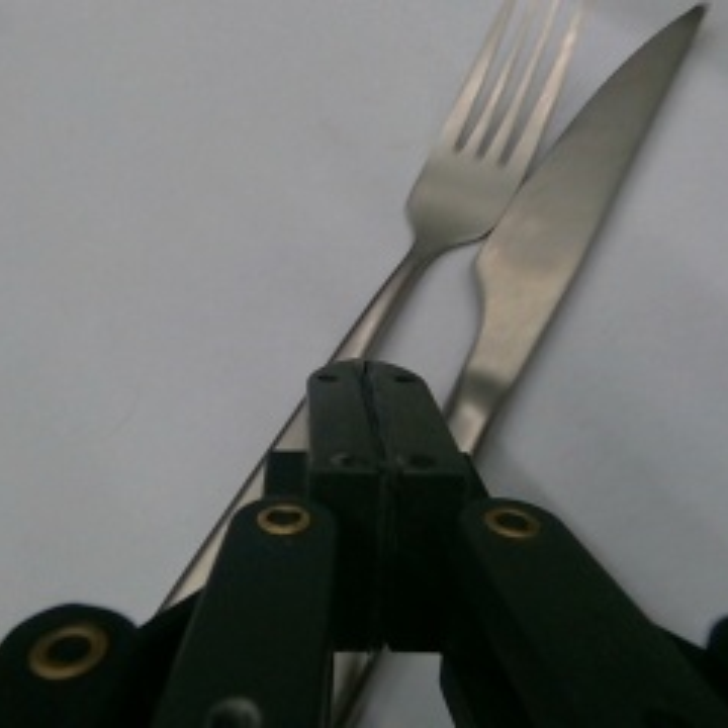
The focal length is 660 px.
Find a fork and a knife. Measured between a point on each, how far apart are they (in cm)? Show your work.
Fork: at (489, 141), depth ≈ 16.4 cm
Knife: at (547, 232), depth ≈ 14.8 cm
Offset in the image plane ≈ 2.7 cm
Depth offset = 16.4 − 14.8 = 1.6 cm
Total distance = √(offset in the image plane² + depth offset²) = √(2.7² + 1.6²) = 3.1 cm
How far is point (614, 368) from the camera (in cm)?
13.2
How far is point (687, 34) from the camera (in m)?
0.166
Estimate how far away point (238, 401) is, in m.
0.143
